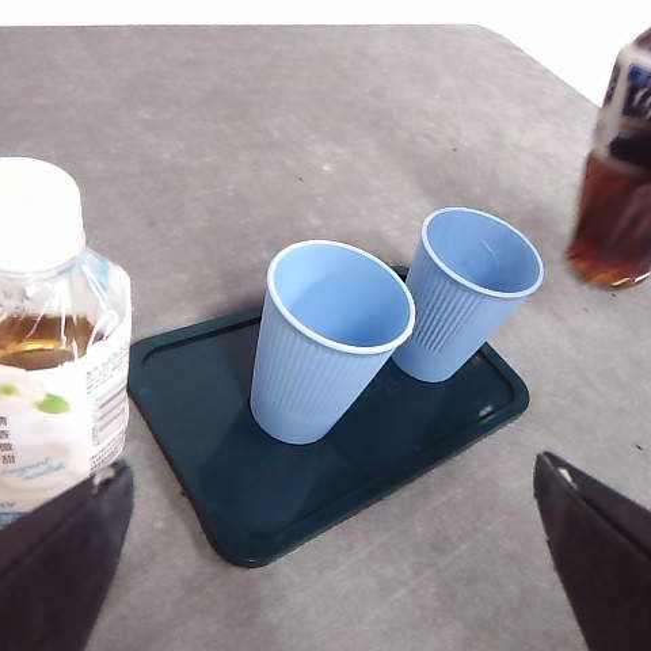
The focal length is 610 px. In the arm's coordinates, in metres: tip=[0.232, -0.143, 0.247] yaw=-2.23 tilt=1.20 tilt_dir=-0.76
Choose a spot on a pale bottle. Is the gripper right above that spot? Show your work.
Pale bottle: at (21, 341)
Spot straight below the gripper: below the picture
Offset right in the picture ≈ -0.085 m
Offset up in the picture ≈ 0.058 m
Picture right, in the arm's axes = (cos(yaw), sin(yaw)) = (cos(-2.23), sin(-2.23)) = (-0.612, -0.790)
Picture up, in the arm's axes = (-sin(yaw), cos(yaw)) = (0.790, -0.612)
Move = offset right × picture right + offset up × picture up = -0.085 × (-0.612, -0.790) + 0.058 × (0.790, -0.612) = (0.098, 0.032) m
New position = tip + move = (0.232, -0.143) + (0.098, 0.032) = (0.330, -0.111) m
Distance to move = √(0.098² + 0.032²) = 0.103 m
Lined up (within 0.02 m)? 0.103 ≥ 0.02, so no
